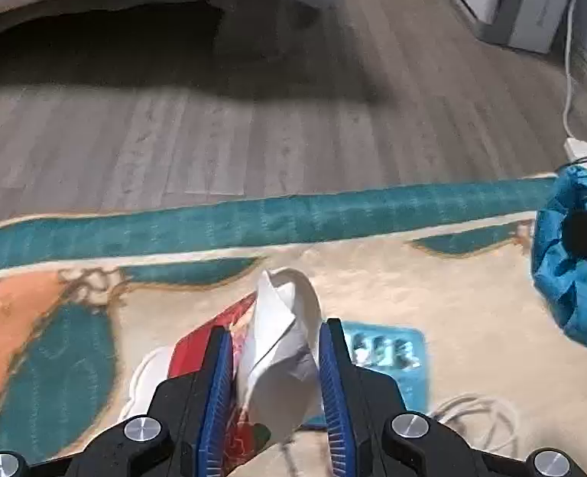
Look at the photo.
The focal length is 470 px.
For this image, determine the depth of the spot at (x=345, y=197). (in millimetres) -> 342 millimetres
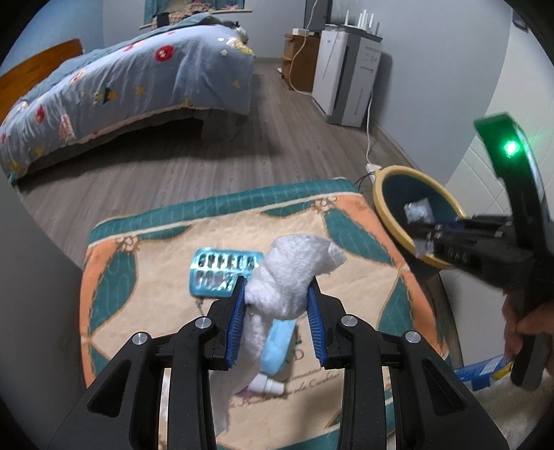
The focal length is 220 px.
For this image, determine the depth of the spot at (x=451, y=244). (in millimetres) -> 110 millimetres
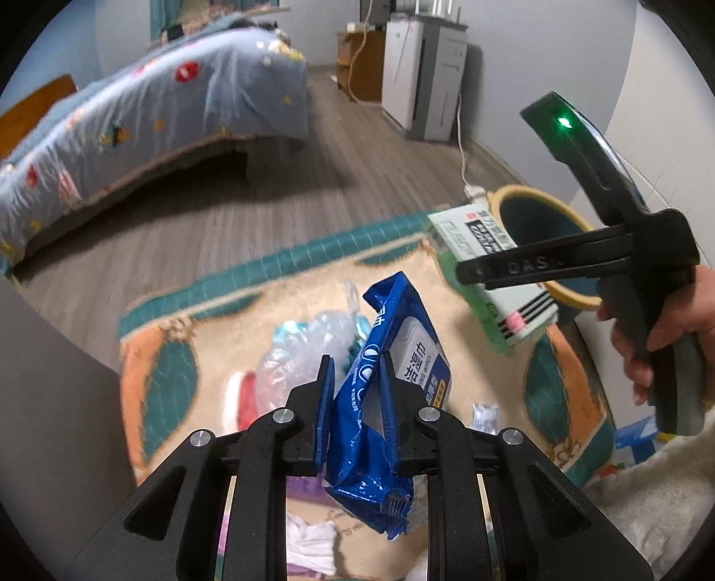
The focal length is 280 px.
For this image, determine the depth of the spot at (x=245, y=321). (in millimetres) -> 275 millimetres
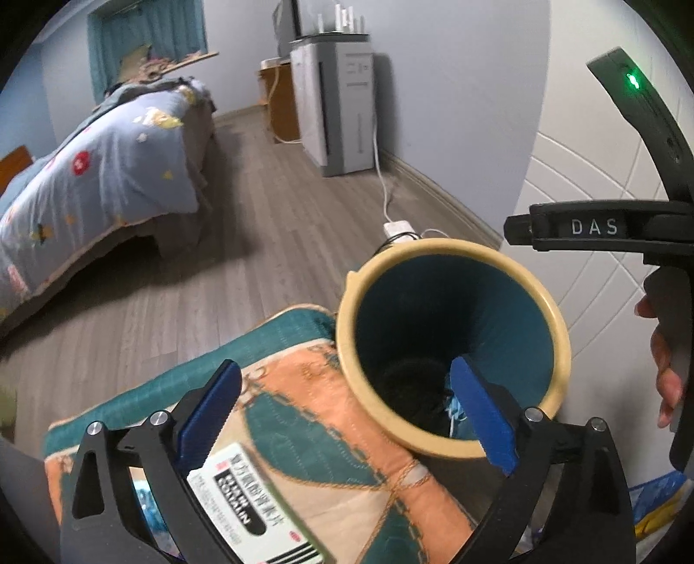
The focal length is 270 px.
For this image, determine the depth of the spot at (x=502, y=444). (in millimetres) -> 62 millimetres
